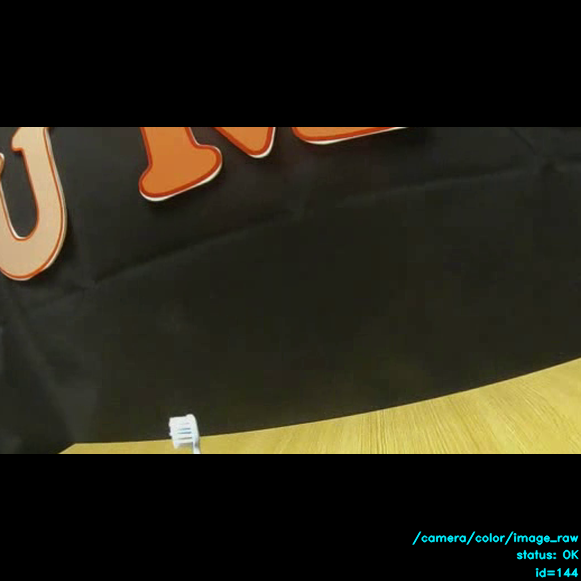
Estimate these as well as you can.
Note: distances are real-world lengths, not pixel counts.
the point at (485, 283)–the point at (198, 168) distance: 404 millimetres
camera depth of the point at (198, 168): 437 millimetres
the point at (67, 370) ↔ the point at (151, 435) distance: 219 millimetres
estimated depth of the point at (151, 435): 594 millimetres
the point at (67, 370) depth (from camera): 581 millimetres
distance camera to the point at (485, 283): 422 millimetres
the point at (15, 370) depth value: 618 millimetres
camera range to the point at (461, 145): 371 millimetres
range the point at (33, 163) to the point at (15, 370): 507 millimetres
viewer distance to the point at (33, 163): 473 millimetres
